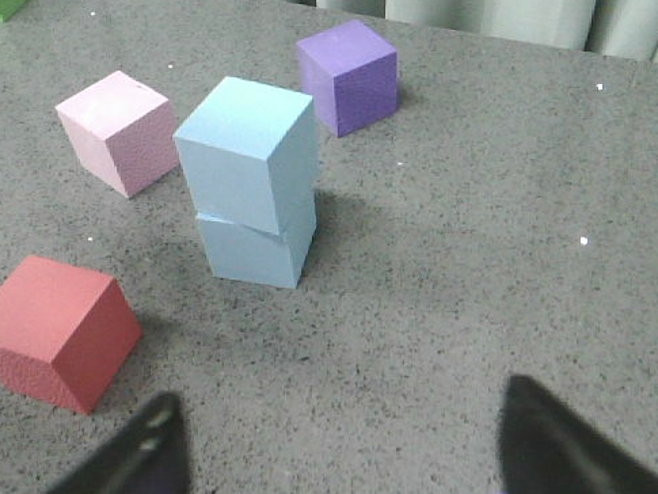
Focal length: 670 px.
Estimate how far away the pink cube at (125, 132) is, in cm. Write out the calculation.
Physical size ~ 8.3 cm
Edge pixels: (96, 83), (153, 180)
Size in the image = sqrt((153 - 96)**2 + (180 - 83)**2) = 113 px
Depth = focal length * physical size / size in the image = 670 * 8.3 / 113 = 49.2 cm
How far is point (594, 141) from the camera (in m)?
0.533
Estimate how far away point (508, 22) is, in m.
0.640
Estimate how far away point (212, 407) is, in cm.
39.6
